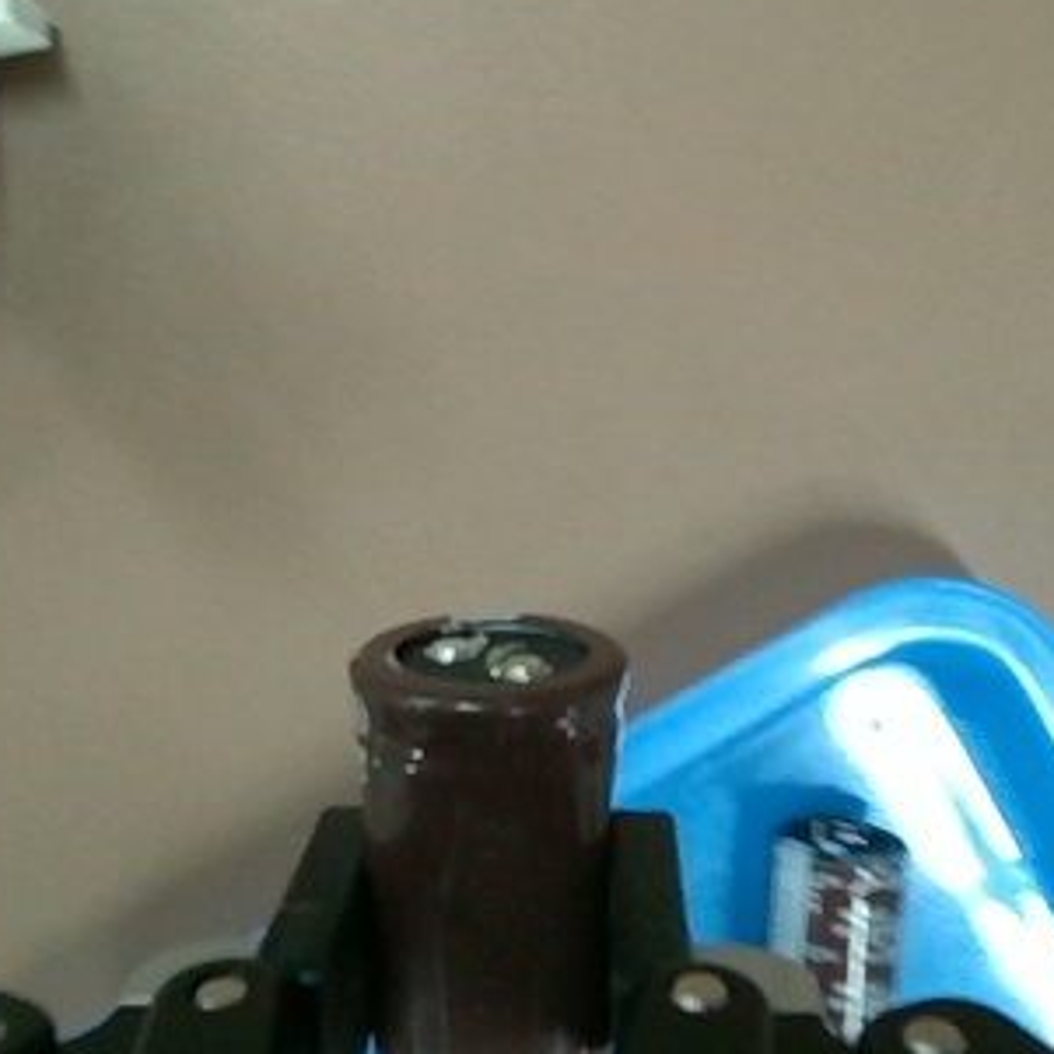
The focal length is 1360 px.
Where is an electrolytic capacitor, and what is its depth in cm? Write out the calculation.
Position in the image: (835, 866)
Edges: (772, 927), (898, 927)
Size in pixels = 898 − 772 = 126 px
Real size ≈ 2.7 cm
Distance from the camera = focal length × real size / size in pixels = 1360 × 2.7 / 126 = 29.1 cm
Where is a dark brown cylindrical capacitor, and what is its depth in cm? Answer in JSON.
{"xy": [491, 716], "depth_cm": 13.5}
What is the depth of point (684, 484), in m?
0.311
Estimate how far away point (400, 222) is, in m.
0.304
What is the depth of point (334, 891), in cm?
14.1
